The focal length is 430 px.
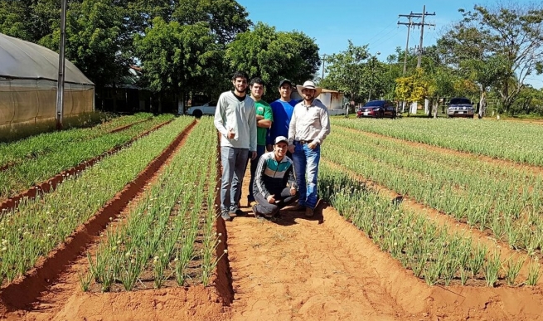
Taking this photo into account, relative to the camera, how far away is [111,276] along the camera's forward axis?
333 cm

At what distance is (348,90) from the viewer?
3373 centimetres

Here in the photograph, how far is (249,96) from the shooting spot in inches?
211

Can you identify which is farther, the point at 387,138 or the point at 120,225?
the point at 387,138

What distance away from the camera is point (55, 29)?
89.7 ft

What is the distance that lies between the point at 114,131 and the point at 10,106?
3460 mm

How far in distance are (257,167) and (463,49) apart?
36628mm

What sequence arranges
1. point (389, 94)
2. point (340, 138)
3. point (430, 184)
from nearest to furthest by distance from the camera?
point (430, 184) → point (340, 138) → point (389, 94)

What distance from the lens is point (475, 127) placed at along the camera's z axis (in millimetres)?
18941

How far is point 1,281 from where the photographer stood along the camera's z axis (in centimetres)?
304

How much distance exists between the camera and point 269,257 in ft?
14.7

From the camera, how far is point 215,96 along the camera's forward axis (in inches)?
1145

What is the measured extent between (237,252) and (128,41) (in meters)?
31.5

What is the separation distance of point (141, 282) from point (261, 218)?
2547 millimetres

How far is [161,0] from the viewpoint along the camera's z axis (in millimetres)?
34630

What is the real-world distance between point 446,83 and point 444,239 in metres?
31.8

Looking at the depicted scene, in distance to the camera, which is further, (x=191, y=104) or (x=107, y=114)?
(x=191, y=104)

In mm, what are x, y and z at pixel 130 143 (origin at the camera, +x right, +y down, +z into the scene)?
(-3938, -486, 12086)

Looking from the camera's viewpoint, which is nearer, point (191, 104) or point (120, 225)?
point (120, 225)

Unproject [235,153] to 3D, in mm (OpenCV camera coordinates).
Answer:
(-438, -92, 5324)

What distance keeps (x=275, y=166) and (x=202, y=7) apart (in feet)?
102

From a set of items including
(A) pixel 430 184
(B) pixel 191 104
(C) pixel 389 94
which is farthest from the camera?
(C) pixel 389 94

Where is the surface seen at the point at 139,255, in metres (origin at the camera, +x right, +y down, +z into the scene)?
(-1.11, 0.81, 3.66)
